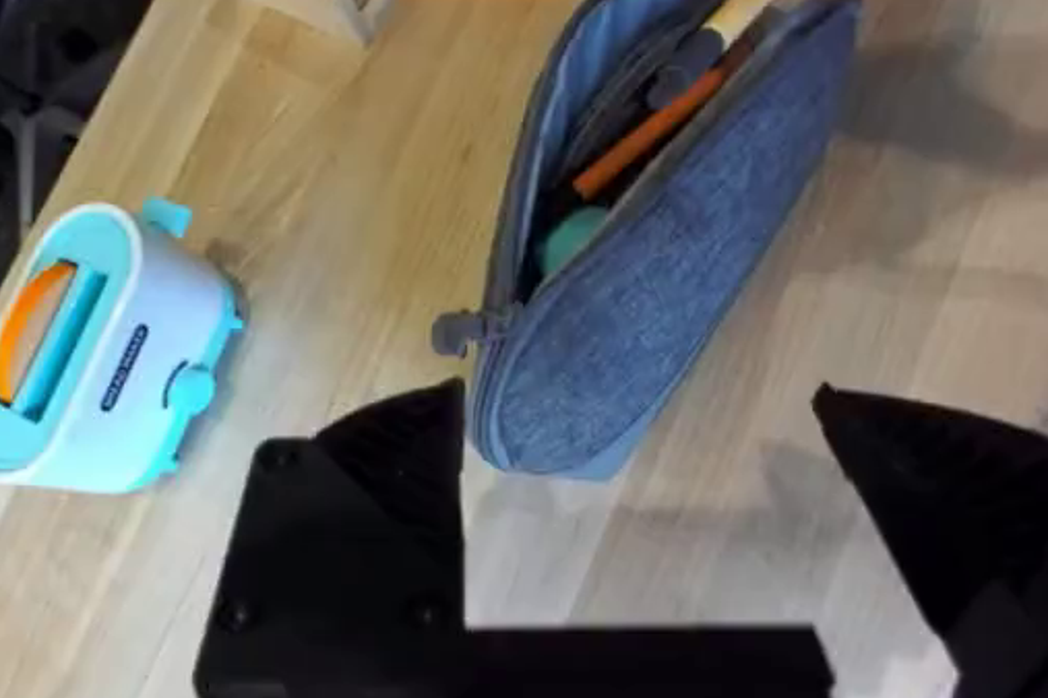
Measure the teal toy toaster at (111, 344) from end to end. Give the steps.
Actual size ≈ 14.8 cm
Endpoints: (47, 486), (176, 204)
Apparent size = √((176 - 47)² + (486 - 204)²) = 310 px
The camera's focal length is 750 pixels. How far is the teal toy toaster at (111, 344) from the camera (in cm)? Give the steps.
Depth = focal length × actual size / apparent size = 750 × 14.8 / 310 = 35.8 cm
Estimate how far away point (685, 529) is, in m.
0.335
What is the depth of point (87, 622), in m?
0.413
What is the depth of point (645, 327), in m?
0.298
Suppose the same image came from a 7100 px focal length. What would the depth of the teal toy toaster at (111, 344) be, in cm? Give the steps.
Depth = focal length × actual size / apparent size = 7100 × 14.8 / 310 = 339.0 cm
